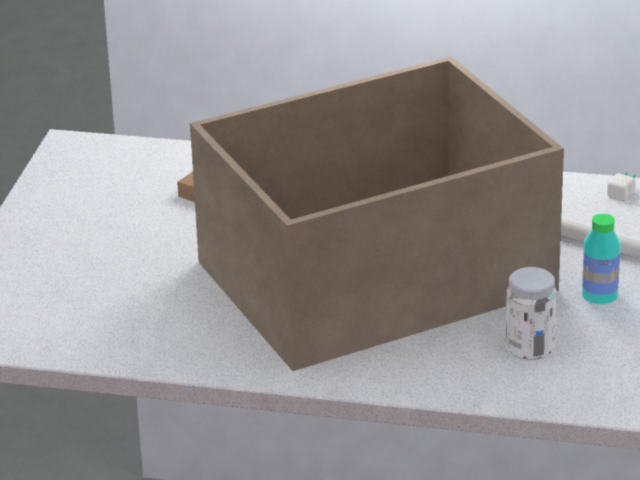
How far is it from the charger at (621, 186) over to the bottle at (601, 261)? Tell me briefly. The 3D distance between the charger at (621, 186) and the bottle at (601, 261) comes to 1 ft.
Am I right that the jar is wider than 0.09 ft? True or false? true
Could a parallel gripper set to 0.22 ft close around the bottle at (601, 261)? True or false? true
